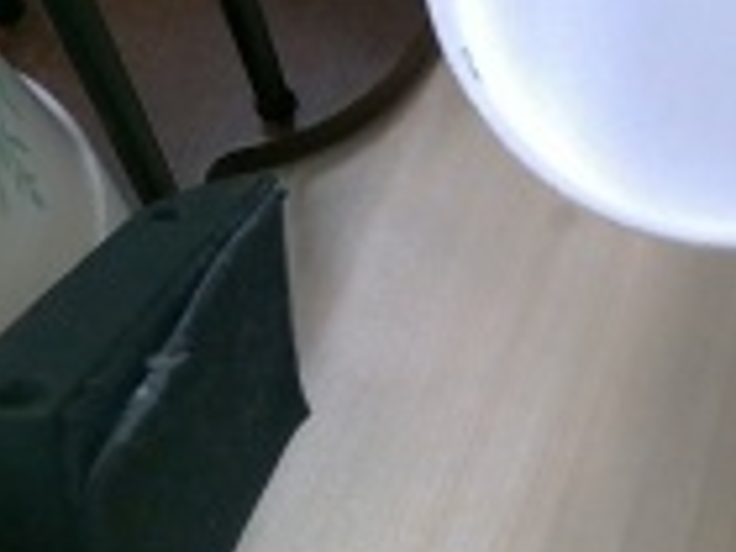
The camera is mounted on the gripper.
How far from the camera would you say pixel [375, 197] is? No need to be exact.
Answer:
10 in
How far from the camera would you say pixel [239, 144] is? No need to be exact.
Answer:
10 in
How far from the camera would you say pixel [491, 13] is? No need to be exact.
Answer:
4 in
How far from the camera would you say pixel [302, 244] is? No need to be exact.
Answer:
10 in
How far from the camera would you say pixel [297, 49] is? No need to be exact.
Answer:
10 in
